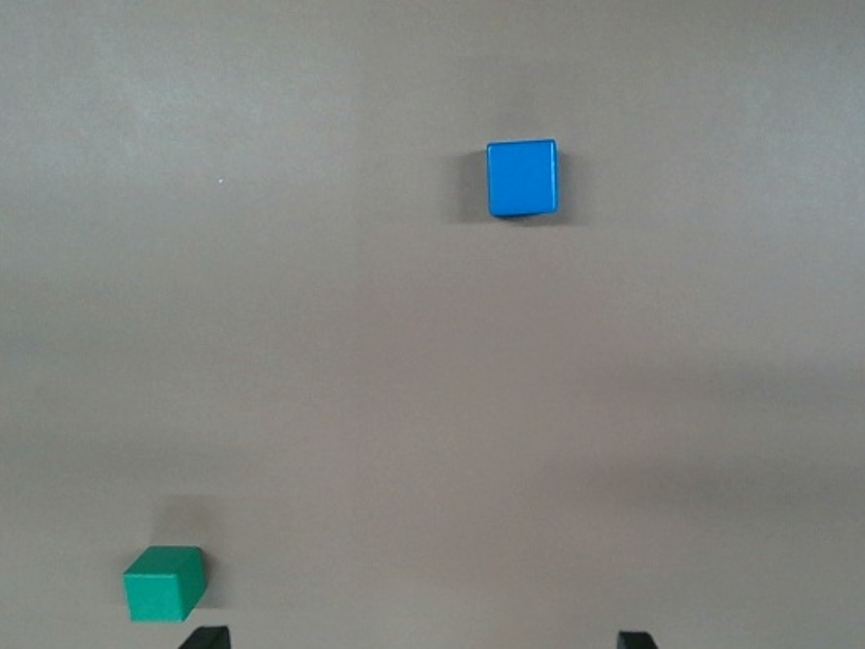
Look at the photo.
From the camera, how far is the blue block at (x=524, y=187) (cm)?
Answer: 47.0 cm.
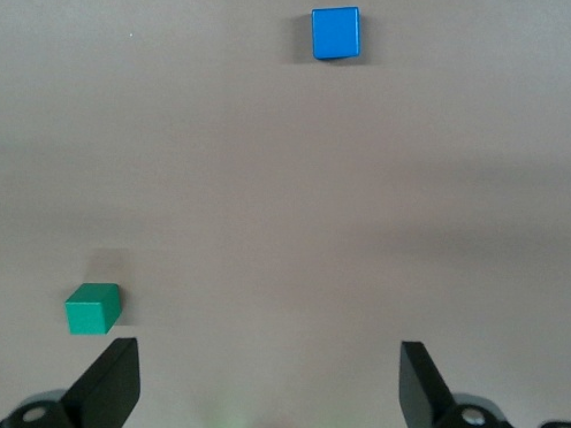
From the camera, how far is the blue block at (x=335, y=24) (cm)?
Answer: 46.5 cm.
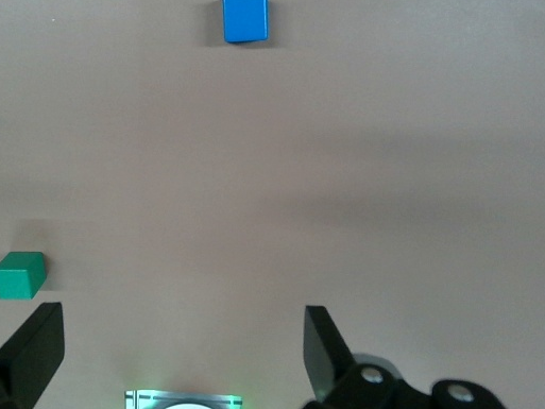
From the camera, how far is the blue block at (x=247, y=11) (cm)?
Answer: 45.7 cm.
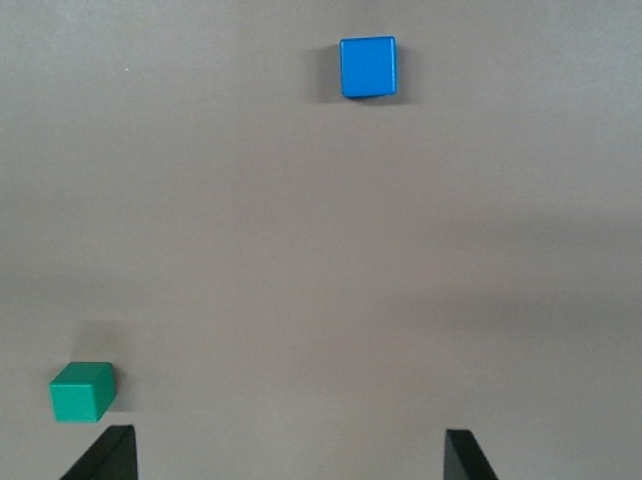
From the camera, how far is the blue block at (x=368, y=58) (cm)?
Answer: 46.6 cm.
